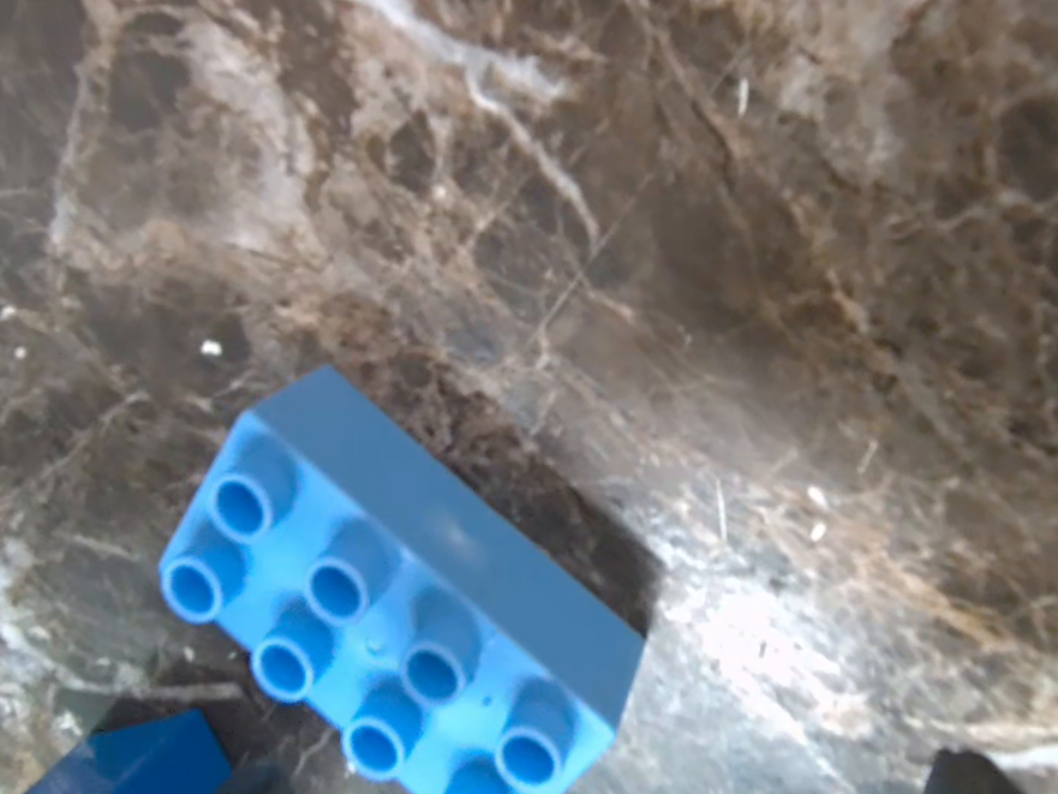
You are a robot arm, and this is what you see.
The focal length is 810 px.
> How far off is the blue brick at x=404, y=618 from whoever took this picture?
Approximately 0.107 m.
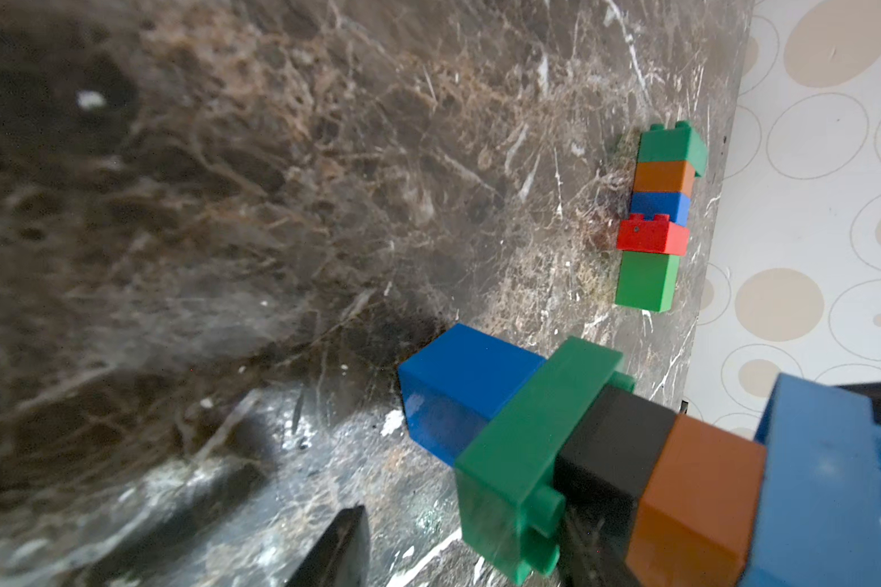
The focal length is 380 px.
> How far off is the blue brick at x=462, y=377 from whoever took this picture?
Approximately 0.119 m.
